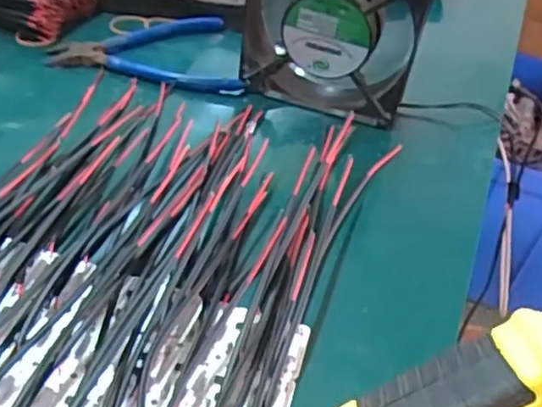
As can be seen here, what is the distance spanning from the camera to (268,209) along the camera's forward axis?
0.415 meters

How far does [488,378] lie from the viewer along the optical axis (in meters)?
0.170

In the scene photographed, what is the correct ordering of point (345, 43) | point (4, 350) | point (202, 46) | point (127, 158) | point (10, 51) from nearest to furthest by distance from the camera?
point (4, 350), point (127, 158), point (345, 43), point (10, 51), point (202, 46)

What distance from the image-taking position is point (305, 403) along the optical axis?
30.9cm

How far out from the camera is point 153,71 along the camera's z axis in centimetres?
50.7

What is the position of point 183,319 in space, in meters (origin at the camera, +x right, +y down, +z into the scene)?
(-0.044, 0.058, 0.330)

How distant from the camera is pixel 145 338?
0.317m

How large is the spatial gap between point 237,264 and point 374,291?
3.04 inches

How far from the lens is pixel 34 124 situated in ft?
1.455

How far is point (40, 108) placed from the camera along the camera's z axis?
0.463 metres

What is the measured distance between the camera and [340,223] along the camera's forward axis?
1.340ft

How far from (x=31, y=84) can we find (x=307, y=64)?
203 mm

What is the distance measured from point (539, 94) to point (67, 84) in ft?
4.849

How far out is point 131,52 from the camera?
1.753 feet

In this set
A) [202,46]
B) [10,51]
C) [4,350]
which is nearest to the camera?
[4,350]

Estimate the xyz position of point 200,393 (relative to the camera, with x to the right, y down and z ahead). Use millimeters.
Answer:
(-33, 88, 303)

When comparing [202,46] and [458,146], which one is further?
[202,46]

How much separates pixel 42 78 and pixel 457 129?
1.036ft

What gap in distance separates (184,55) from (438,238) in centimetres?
26.9

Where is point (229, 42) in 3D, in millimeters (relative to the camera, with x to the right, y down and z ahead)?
(-36, -139, 588)

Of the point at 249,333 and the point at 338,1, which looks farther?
the point at 338,1

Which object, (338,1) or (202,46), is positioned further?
(202,46)

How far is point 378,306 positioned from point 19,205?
200mm
